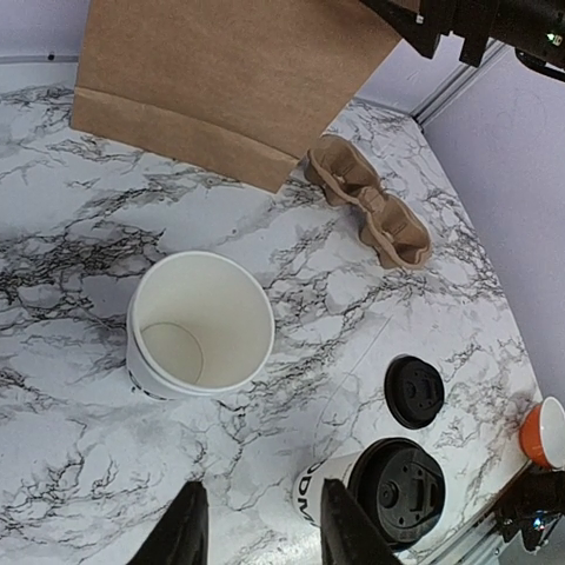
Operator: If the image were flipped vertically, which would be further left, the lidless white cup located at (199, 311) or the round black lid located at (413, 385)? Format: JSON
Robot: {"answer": "the lidless white cup"}
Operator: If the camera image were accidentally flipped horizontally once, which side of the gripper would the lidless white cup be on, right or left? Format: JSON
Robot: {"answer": "right"}
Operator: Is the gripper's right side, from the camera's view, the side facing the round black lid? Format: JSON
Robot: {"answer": "yes"}
